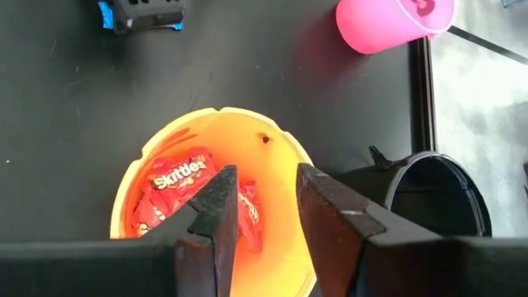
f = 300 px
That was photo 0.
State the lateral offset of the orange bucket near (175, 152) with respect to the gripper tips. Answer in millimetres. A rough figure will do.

70 millimeters to the left.

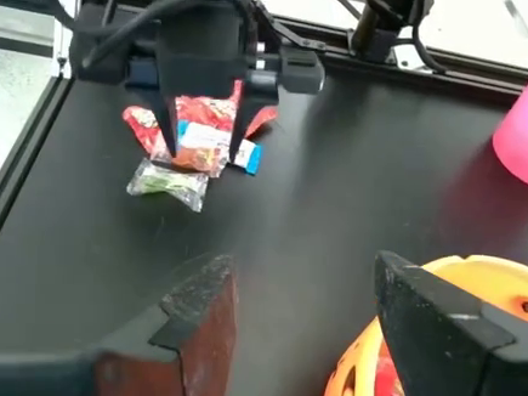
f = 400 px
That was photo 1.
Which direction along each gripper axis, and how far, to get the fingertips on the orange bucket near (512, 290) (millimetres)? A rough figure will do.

146 millimeters to the right, 81 millimeters down, 123 millimeters forward.

